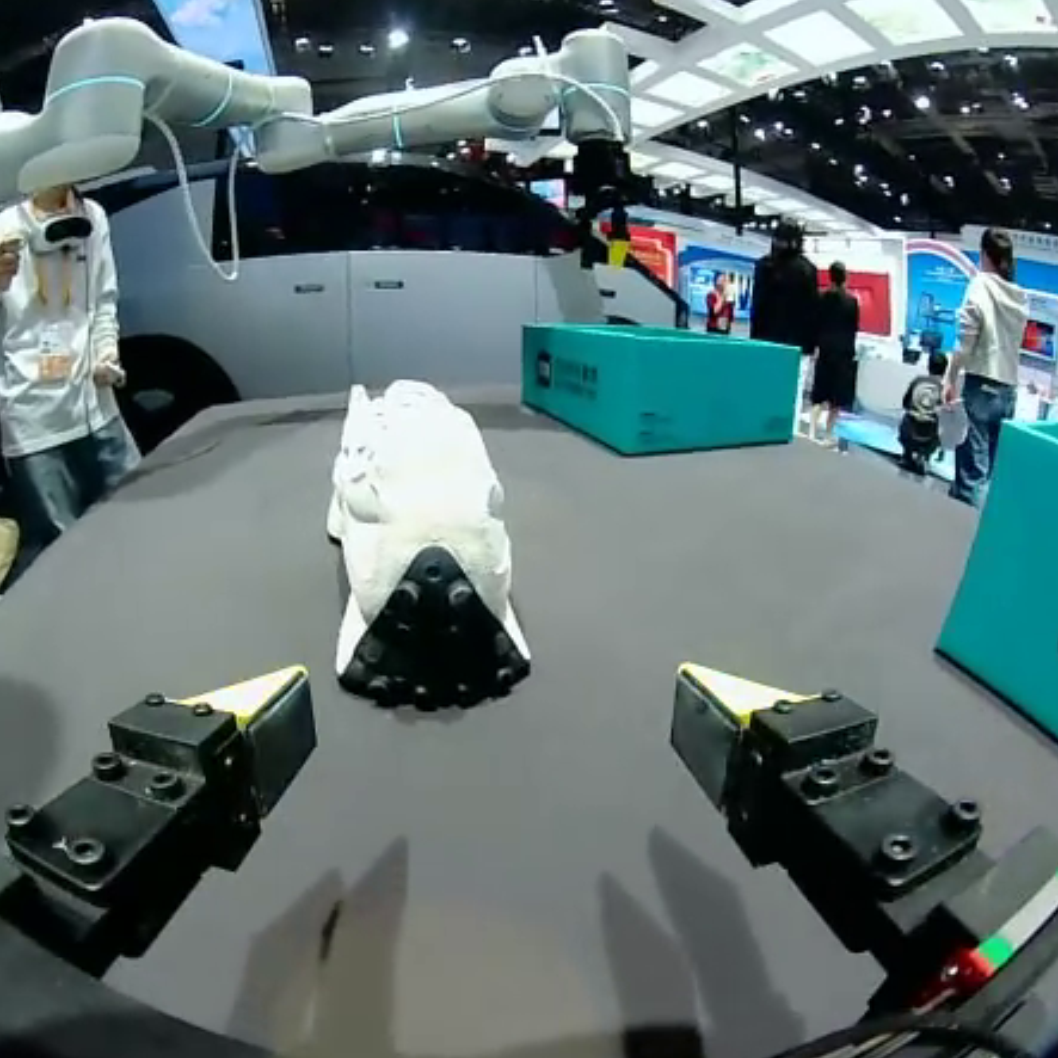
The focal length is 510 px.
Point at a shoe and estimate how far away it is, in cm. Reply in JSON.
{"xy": [431, 636], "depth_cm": 19.4}
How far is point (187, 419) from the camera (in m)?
2.351
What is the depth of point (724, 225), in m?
6.235
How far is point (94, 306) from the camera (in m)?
1.008
